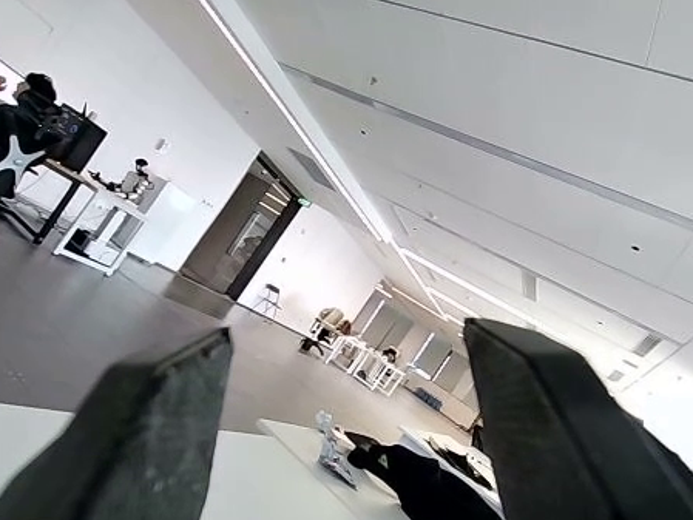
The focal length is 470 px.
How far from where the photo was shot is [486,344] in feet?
0.275

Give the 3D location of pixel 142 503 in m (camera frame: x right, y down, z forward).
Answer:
(-0.027, 0.032, 0.057)

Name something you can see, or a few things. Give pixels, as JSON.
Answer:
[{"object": "long light strip", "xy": [253, 71]}, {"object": "white ceiling", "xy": [545, 50]}]

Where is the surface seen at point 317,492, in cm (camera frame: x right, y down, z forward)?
(-5.2, 42.4, 80.3)

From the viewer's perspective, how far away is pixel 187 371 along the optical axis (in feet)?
0.238

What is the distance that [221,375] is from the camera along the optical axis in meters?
0.089

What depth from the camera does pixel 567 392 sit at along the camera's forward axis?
2.53 inches

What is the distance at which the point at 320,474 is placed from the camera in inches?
35.06

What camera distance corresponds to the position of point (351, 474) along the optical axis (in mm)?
996

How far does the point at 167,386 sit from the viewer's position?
6.5 cm

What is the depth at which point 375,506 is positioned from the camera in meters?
0.927
